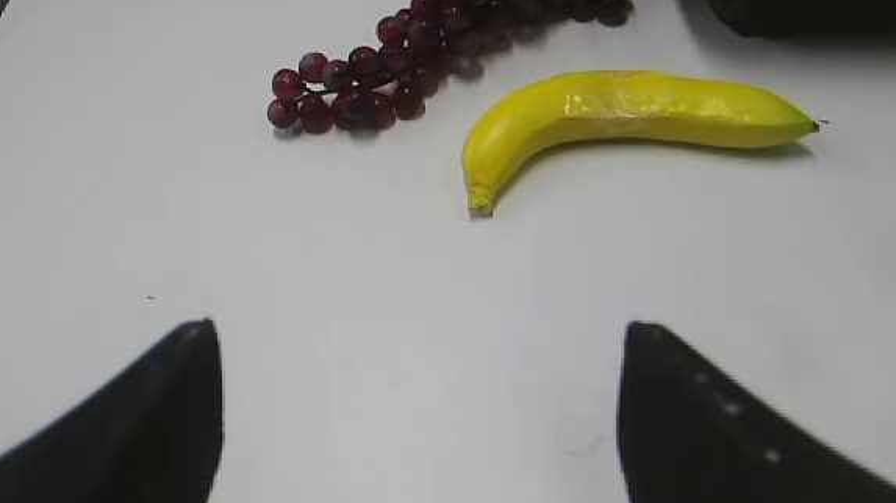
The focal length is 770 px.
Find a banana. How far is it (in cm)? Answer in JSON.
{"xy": [627, 122], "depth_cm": 40.6}
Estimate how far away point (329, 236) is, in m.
0.40
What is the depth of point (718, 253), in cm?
37.4
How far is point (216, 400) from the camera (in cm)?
11.6
